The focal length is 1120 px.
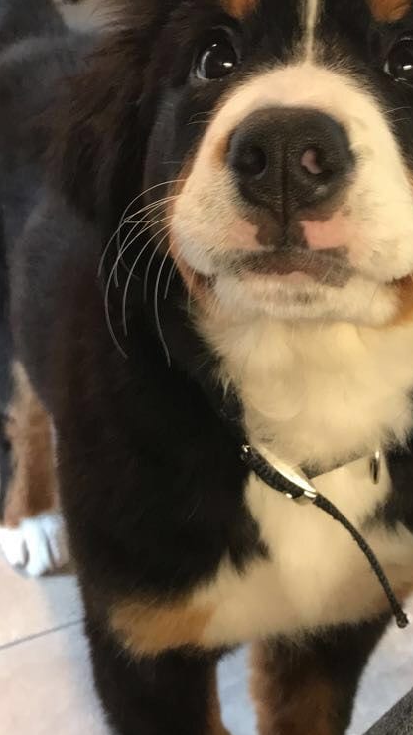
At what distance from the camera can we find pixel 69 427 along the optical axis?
123 cm

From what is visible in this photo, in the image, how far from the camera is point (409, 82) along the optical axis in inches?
38.8

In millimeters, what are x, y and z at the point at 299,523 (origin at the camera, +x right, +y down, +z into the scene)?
(97, 163, 1171)

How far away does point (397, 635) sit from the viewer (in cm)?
167

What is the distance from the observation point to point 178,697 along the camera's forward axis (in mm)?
1288

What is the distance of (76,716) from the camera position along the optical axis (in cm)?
157

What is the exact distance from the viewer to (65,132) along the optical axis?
115cm

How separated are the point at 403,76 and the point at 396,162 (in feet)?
0.49

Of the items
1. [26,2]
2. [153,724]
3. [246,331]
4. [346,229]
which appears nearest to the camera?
[346,229]

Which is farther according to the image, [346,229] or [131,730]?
[131,730]

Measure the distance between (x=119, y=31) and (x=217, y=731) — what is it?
2.67 ft

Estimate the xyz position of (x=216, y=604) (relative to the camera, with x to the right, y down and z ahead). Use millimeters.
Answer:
(11, 246, 1172)

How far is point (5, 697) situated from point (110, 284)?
0.74 meters

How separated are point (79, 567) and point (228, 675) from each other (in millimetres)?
507

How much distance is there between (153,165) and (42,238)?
37 cm

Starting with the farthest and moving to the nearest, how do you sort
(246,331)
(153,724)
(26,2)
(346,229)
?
(26,2) > (153,724) > (246,331) > (346,229)

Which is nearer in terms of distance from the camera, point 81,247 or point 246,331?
point 246,331

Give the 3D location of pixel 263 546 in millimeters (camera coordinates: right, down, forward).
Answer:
(59, 185, 1161)

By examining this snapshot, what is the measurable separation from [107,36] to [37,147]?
0.96 feet

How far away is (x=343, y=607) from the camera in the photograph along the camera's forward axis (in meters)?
1.26

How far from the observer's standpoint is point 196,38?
1.05 m

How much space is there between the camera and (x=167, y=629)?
118 cm
